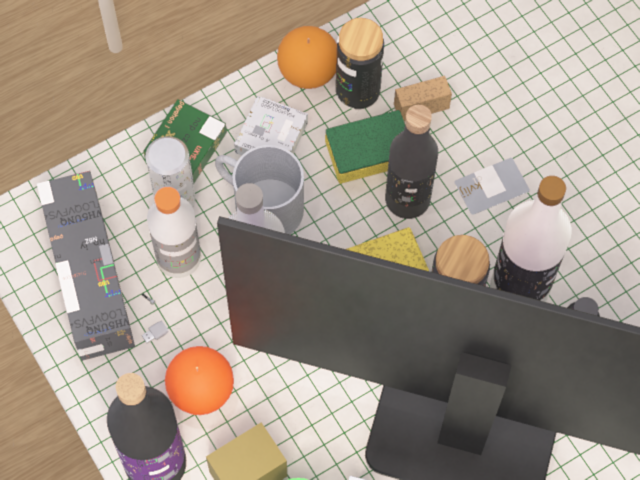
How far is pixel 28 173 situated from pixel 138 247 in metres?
1.122

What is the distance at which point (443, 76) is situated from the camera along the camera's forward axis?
210.7cm

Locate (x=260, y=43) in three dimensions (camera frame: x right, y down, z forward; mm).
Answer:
(-121, -398, 3235)

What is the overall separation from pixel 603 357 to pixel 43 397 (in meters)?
1.557

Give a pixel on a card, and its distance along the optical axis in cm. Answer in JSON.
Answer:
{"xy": [491, 186], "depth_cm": 209.3}

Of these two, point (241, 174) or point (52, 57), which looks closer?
point (241, 174)

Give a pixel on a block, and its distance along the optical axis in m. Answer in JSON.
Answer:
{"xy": [248, 458], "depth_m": 1.874}

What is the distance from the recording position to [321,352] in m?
1.843

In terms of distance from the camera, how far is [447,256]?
1.890m

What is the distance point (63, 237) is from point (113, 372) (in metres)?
0.179

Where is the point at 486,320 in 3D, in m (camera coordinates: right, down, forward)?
(0.168, 0.081, 1.610)

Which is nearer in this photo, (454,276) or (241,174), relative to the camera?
(454,276)

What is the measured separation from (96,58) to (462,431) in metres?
1.593

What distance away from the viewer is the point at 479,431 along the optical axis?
6.092 ft

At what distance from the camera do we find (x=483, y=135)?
212.3cm

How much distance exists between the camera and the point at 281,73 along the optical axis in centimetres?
212.0

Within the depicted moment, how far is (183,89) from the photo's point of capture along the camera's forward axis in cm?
319.3

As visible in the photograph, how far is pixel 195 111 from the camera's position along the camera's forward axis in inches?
82.70

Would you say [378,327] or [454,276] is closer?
[378,327]
